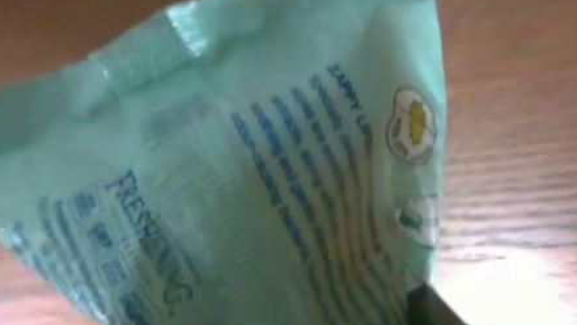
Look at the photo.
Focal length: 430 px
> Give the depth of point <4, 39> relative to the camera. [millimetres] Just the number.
151
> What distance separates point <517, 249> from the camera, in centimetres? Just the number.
14.9
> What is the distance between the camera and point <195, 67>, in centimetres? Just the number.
14.2
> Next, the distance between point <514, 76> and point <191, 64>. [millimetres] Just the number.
107
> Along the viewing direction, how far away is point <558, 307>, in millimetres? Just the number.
154
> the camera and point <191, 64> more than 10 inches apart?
no
